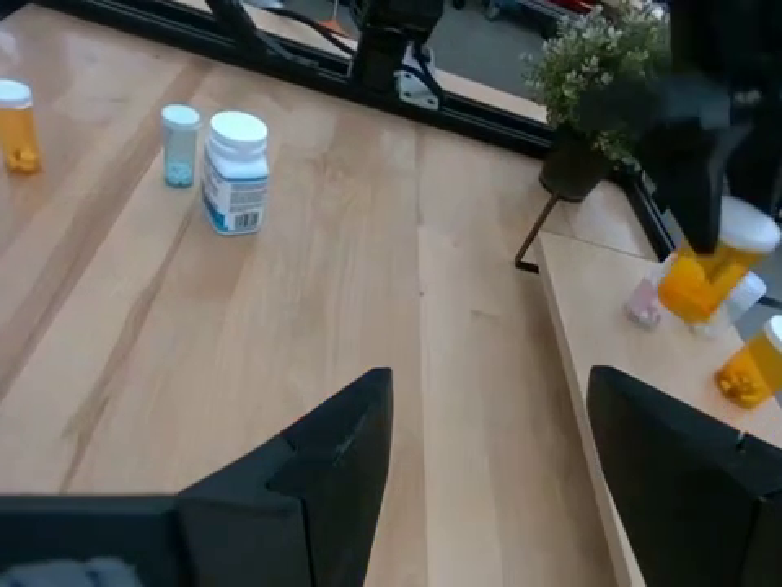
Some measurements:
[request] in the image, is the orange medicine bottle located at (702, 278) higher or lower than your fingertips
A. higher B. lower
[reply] A. higher
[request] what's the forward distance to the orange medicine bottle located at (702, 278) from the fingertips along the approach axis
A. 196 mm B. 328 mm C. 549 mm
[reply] A. 196 mm
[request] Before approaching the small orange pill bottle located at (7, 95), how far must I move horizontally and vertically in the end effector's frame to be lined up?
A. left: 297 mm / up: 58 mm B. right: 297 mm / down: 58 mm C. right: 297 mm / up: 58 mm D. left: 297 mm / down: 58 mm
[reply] A. left: 297 mm / up: 58 mm
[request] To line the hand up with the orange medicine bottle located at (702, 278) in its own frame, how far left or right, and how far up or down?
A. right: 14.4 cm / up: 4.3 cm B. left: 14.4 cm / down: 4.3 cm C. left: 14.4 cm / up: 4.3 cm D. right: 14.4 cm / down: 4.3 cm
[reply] D. right: 14.4 cm / down: 4.3 cm
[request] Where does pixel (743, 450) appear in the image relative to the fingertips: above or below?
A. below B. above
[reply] A. below
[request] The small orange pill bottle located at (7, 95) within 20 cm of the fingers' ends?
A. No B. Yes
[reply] A. No
